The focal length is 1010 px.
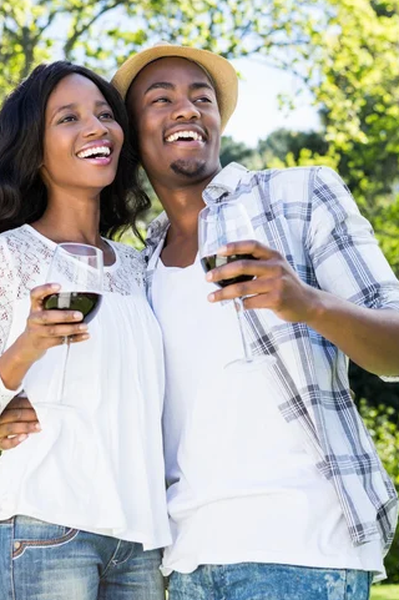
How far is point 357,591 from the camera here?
114 inches

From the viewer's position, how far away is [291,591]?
112 inches

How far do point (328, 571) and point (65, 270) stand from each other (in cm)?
113

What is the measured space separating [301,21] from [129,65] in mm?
10058

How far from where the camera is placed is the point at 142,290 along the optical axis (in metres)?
3.53

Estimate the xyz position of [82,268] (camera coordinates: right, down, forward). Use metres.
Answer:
(-0.30, -0.08, 2.63)

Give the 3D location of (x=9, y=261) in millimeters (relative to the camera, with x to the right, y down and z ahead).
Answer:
(-596, -121, 3160)

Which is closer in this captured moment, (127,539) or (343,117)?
(127,539)

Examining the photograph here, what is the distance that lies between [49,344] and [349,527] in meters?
1.00

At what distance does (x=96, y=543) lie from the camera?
116 inches

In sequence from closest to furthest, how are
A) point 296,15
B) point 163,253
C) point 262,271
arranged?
point 262,271
point 163,253
point 296,15

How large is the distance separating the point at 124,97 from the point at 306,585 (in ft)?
6.91

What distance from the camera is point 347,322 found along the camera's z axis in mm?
2644

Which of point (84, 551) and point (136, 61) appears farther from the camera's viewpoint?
point (136, 61)

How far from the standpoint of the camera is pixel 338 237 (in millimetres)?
3079

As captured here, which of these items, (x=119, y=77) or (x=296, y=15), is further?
(x=296, y=15)

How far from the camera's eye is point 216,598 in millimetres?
2996

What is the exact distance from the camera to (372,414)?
1432 cm

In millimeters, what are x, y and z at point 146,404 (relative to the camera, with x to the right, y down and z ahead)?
(-166, 328, 3166)

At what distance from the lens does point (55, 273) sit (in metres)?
2.60

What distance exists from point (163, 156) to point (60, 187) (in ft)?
1.54

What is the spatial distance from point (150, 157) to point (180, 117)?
0.69 ft

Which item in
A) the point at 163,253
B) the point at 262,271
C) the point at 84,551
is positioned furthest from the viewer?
the point at 163,253
